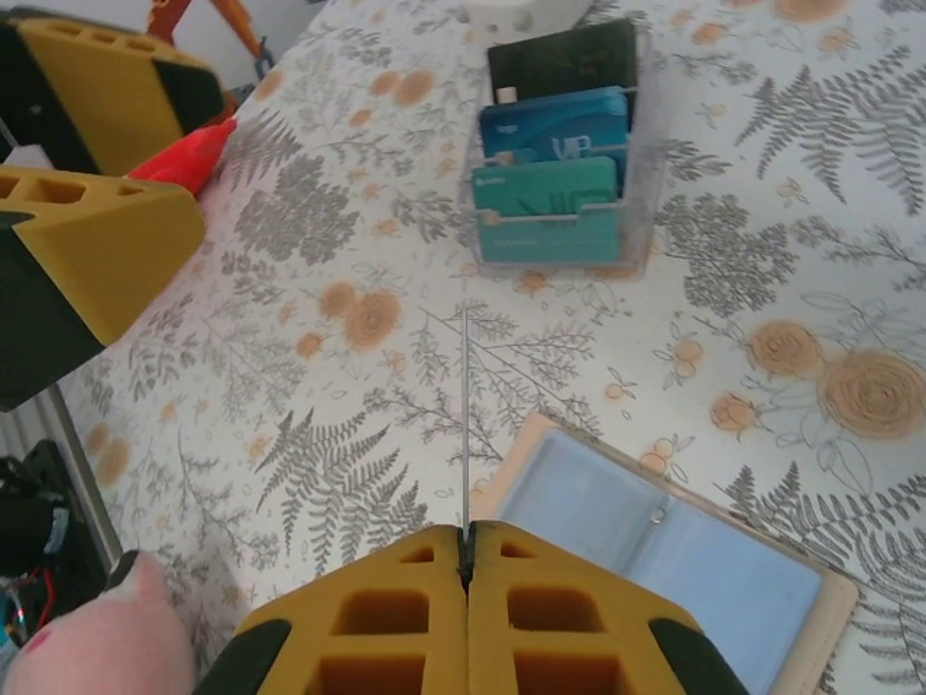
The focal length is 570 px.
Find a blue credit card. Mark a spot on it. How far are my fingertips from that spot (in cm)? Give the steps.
Where the fingertips would meet: pixel (468, 554), depth ~ 9.4 cm
Blue credit card: pixel (580, 123), depth ~ 31.4 cm
Forward = object depth - fingertip depth = 31.4 - 9.4 = 22.0 cm
Right of the fingertips ~ 6.4 cm
Down from the fingertips ~ -15.7 cm
Straight-line distance = sqrt(forward**2 + right**2 + down**2) = sqrt(22.0**2 + 6.4**2 + (-15.7)**2) = 27.8 cm
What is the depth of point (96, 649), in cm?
29.5
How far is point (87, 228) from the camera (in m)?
0.13
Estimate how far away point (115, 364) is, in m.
0.54
